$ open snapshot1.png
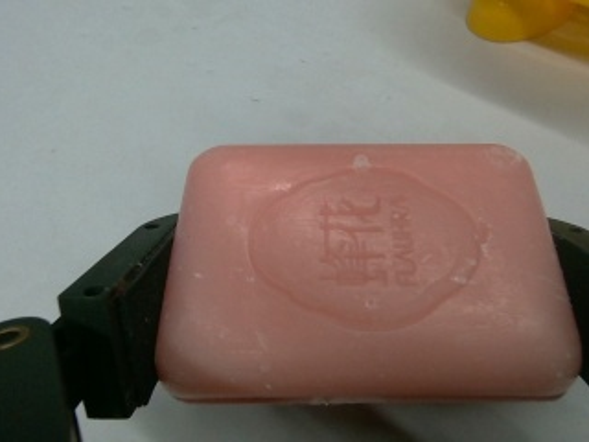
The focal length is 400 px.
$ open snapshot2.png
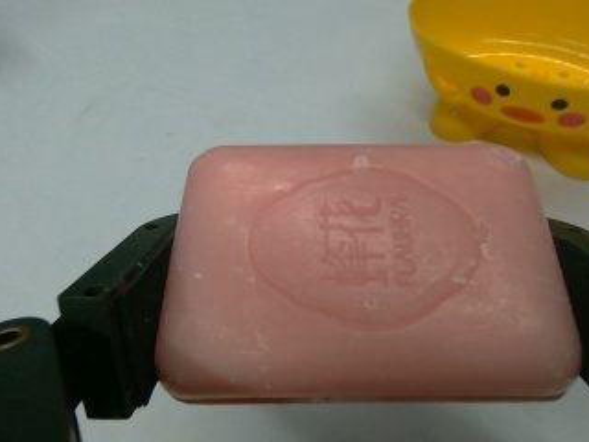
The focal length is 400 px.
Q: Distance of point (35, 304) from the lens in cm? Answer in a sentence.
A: Relative to the camera, point (35, 304) sits at a depth of 20.0 cm.
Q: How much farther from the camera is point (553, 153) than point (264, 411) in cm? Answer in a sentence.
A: The depth gap between point (264, 411) and the farther point (553, 153) is 2.8 cm.
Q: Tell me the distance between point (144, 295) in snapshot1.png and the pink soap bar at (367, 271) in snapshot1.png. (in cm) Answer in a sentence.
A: The estimated distance from the pink soap bar at (367, 271) in snapshot1.png to point (144, 295) in snapshot1.png is 3.9 cm.
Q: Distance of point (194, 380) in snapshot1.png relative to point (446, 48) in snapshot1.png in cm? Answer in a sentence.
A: The real-world distance between point (446, 48) in snapshot1.png and point (194, 380) in snapshot1.png is approximately 15.4 cm.
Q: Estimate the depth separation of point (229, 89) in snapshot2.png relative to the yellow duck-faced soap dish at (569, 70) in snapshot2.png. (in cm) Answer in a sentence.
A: The depth gap between the yellow duck-faced soap dish at (569, 70) in snapshot2.png and the farther point (229, 89) in snapshot2.png is 7.3 cm.
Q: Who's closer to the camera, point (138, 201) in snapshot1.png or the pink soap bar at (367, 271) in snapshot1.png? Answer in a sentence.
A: Of point (138, 201) in snapshot1.png and the pink soap bar at (367, 271) in snapshot1.png, the one in front from the camera's view is the pink soap bar at (367, 271) in snapshot1.png.
